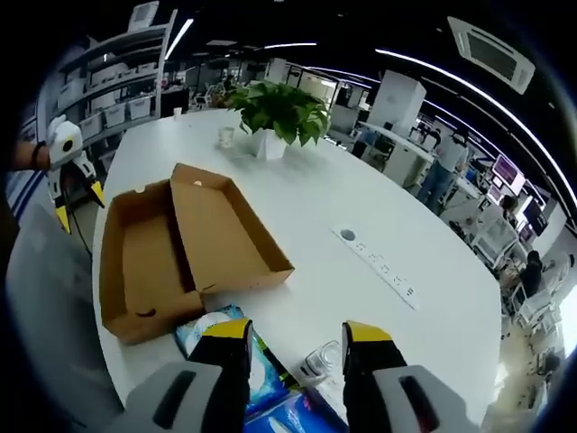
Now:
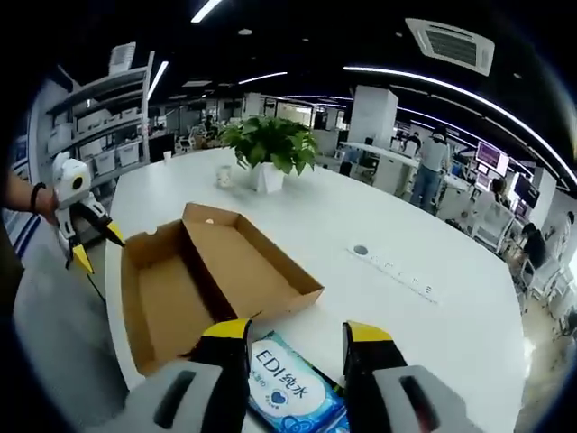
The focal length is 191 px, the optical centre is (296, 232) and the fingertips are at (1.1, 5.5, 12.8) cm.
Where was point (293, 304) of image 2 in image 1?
[261, 280]
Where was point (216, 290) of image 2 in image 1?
[184, 255]
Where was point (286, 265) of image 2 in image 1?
[262, 238]
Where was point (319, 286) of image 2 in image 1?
[290, 266]
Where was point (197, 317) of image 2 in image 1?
[169, 278]
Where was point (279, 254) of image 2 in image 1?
[257, 226]
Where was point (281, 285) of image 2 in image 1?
[253, 258]
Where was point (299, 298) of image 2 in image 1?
[269, 275]
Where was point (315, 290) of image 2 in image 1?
[285, 269]
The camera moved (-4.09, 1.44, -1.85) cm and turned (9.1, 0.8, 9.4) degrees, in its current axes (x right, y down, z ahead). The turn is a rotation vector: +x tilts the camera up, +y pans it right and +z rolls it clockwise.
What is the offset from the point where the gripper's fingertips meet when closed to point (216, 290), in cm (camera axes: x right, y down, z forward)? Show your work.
In image 1: (184, 255)
Lens distortion: too large to triangulate
Depth by eye ≈ 25.4 cm
Right of the camera ≈ -11.8 cm
Down from the camera ≈ 8.5 cm
Offset = (right, down, depth) − fingertips = (-11.8, 8.5, 25.4) − (1.1, 5.5, 12.8) = (-12.9, 3.0, 12.6) cm
Is that point where the fingertips would close? no
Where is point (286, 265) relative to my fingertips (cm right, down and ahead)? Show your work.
In image 1: (262, 238)
Lens distortion: small
Without the rotation = (262, 238) rotated by (-9.1, -0.8, -9.4) degrees = (263, 275)
Shift in x = 263 − 286 = -23 px
Pixels from centre = 263 − 296 = -33 px
Depth = (focal length × move right − pixels from centre × move ahead) ÷ shift = (191 × (-4.09) − (-33) × (-1.85)) ÷ (-23) = (-781.19 − 61.05) ÷ (-23) = -842.24 ÷ (-23) = 36.6 cm
Right of the camera ≈ -2.1 cm
Down from the camera ≈ 6.4 cm
Offset = (right, down, depth) − fingertips = (-2.1, 6.4, 36.6) − (1.1, 5.5, 12.8) = (-3.2, 0.9, 23.8) cm
Is that point where the fingertips would close? no
